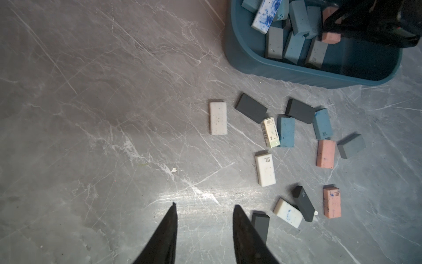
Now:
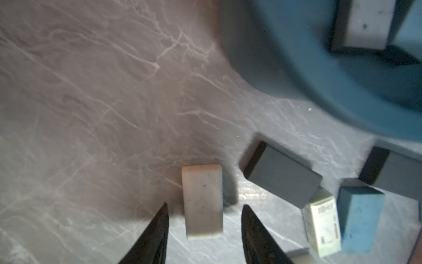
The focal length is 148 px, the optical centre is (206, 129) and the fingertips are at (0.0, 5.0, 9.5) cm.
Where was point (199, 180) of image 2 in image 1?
[217, 106]
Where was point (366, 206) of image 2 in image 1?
[287, 122]
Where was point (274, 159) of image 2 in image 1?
[247, 99]
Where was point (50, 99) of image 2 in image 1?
[156, 71]
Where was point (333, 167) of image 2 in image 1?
[273, 108]
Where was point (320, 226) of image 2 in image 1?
[268, 130]
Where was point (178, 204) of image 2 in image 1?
[206, 122]
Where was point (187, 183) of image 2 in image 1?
[212, 107]
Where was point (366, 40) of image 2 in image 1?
[275, 55]
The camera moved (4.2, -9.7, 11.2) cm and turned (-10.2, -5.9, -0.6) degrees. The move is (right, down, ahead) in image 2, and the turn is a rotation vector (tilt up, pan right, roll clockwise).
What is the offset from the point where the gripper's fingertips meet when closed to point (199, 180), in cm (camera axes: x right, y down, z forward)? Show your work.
Same point in image 1: (217, 106)
Lens distortion: small
Corrected for the turn = (217, 106) rotated by (10.2, 5.9, 0.6) degrees = (234, 78)
Disparity in y = 78 - 180 = -102 px
Pixels from centre = 78 - 129 = -51 px
Depth = (focal length · move down - pixels from centre · move ahead) / disparity = (148 · (-9.7) - (-51) · 11.2) / (-102) = (-1435.6 - (-571.2)) / (-102) = -864.4 / (-102) = 8.5 cm
Right of the camera = (x - centre x) · depth / focal length = (199 - 206) · 8.5 / 148 = -0.4 cm
Down from the camera = (y - centre y) · depth / focal length = (180 - 129) · 8.5 / 148 = 2.9 cm
Offset = (right, down, depth) - fingertips = (-0.4, 2.9, 8.5) - (0.0, 5.0, 9.5) = (-0.4, -2.1, -1.0) cm
Between the fingers? no
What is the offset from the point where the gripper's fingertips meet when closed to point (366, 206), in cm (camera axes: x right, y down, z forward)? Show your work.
Same point in image 1: (287, 122)
Lens distortion: small
Corrected for the turn = (287, 122) rotated by (10.2, 5.9, 0.6) degrees = (311, 95)
Disparity in y = 95 - 206 = -111 px
Pixels from centre = 95 - 129 = -34 px
Depth = (focal length · move down - pixels from centre · move ahead) / disparity = (148 · (-9.7) - (-34) · 11.2) / (-111) = (-1435.6 - (-380.8)) / (-111) = -1054.8 / (-111) = 9.5 cm
Right of the camera ≈ 10.3 cm
Down from the camera ≈ 4.6 cm
Offset = (right, down, depth) - fingertips = (10.3, 4.6, 9.5) - (0.0, 5.0, 9.5) = (10.3, -0.4, 0.0) cm
Between the fingers? no
